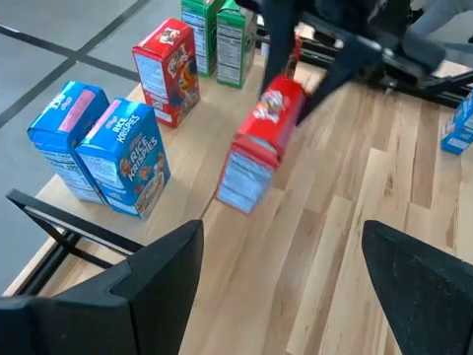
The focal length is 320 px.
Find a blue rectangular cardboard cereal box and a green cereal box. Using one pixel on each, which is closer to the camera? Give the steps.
Blue rectangular cardboard cereal box: at (121, 148), depth ≈ 28.9 cm
Green cereal box: at (235, 19), depth ≈ 42.0 cm
Comparison: 28.9 < 42.0
Answer: blue rectangular cardboard cereal box
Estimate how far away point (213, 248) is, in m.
0.522
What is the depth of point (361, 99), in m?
0.745
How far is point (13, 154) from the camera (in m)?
1.549
